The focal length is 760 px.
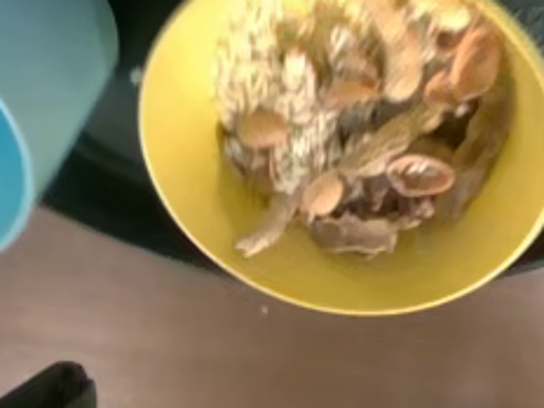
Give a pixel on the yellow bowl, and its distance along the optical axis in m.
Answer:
(395,277), 0.246 m

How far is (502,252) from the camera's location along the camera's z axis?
0.219m

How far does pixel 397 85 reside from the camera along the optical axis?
225mm

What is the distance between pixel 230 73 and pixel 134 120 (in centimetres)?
6.2

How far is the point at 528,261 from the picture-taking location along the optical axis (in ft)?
0.864

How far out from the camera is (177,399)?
14.64 inches

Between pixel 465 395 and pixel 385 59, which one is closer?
pixel 385 59

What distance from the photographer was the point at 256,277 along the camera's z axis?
0.249 meters

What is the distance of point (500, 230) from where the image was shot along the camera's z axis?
0.221 meters

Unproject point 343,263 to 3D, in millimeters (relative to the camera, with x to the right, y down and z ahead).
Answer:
(24, 19, 253)

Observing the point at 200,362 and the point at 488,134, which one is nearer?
the point at 488,134

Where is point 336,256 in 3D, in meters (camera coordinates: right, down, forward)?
(0.022, 0.017, 0.254)

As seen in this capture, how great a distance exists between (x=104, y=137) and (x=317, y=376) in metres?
0.139

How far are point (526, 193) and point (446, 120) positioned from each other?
0.122 ft

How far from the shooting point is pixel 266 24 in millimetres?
228

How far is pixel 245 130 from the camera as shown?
24.3 centimetres

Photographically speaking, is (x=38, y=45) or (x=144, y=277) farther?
(x=144, y=277)
